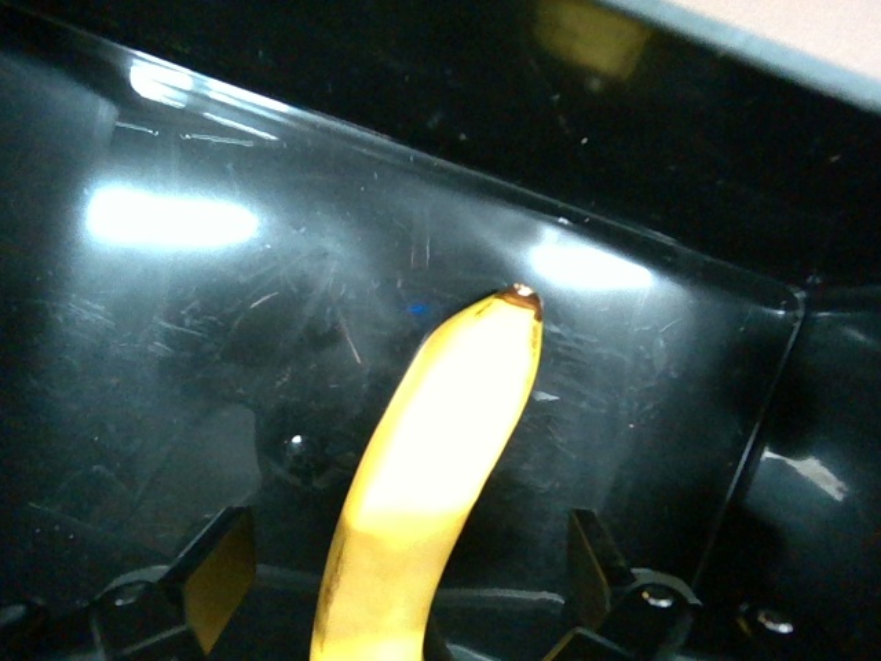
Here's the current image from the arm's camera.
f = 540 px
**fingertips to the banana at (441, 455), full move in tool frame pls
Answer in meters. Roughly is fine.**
Right 0.01 m / up 0.03 m / back 0.01 m.

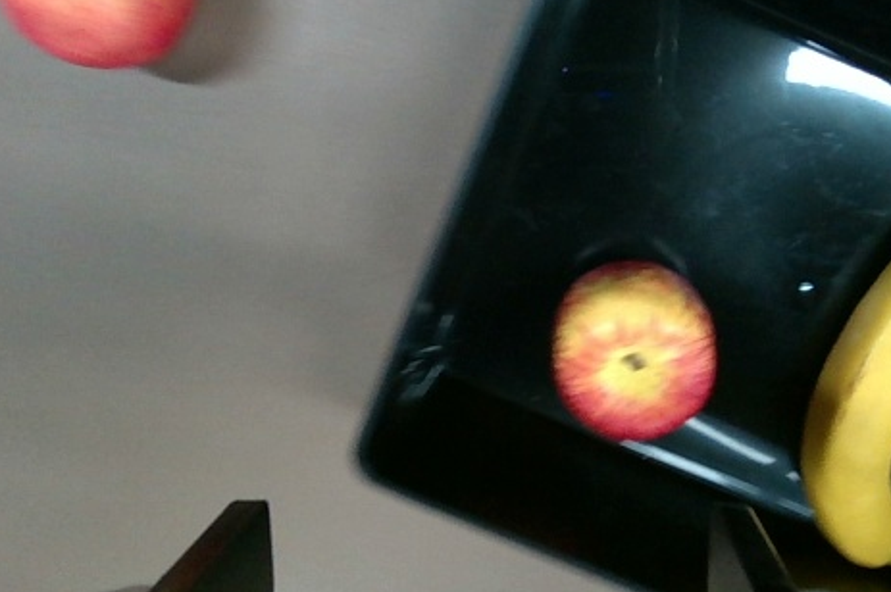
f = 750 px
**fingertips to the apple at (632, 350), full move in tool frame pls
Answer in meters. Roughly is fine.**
Right 0.05 m / up 0.01 m / forward 0.14 m.

